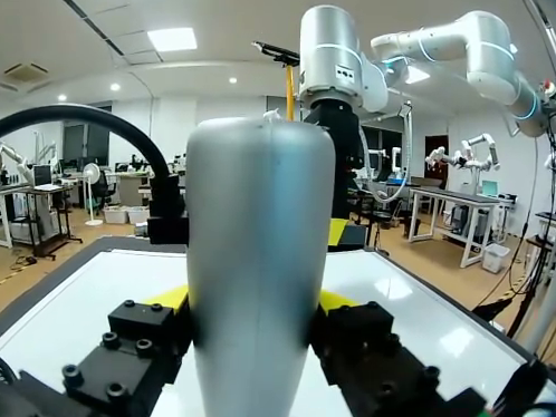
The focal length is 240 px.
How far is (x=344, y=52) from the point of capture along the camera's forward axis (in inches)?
10.73

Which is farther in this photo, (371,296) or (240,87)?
(240,87)

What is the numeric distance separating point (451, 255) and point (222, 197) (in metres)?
3.336

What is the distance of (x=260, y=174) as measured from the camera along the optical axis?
69mm

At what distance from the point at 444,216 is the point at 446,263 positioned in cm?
231.4

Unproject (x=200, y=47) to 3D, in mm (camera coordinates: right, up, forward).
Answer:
(-1045, 2306, 2647)

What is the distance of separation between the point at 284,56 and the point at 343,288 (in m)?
1.393

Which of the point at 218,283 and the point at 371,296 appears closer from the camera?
the point at 218,283

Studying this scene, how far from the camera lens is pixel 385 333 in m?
0.072

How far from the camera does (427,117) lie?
15.931 feet

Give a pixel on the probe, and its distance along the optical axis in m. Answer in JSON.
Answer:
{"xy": [260, 280], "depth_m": 0.073}

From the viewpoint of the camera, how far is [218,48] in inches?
107.90

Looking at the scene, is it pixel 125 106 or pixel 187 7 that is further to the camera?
pixel 125 106

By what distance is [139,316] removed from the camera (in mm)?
67

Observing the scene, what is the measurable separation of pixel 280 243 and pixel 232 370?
0.189 feet

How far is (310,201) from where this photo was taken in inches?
3.02

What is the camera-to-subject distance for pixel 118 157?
4.162 m

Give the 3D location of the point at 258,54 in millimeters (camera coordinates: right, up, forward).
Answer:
(-241, 2336, 3005)
